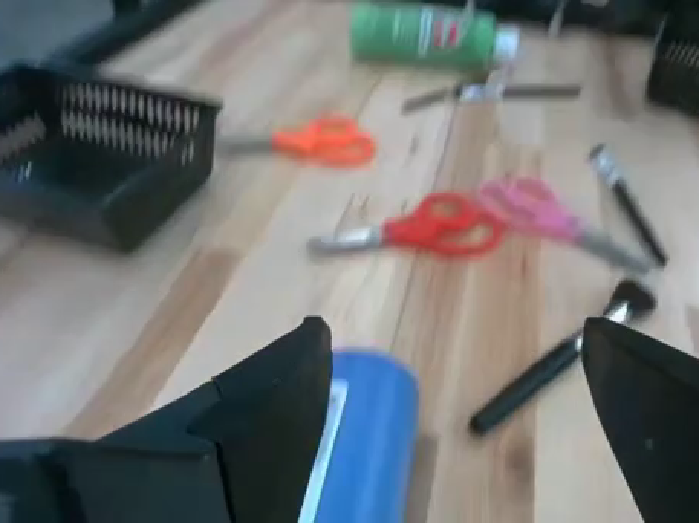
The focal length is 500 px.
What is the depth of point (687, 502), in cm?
7.3
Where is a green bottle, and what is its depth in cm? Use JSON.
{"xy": [424, 34], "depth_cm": 47.1}
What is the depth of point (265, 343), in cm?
25.3
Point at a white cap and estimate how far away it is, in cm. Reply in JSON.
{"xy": [505, 35], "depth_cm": 48.6}
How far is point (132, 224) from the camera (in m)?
0.273
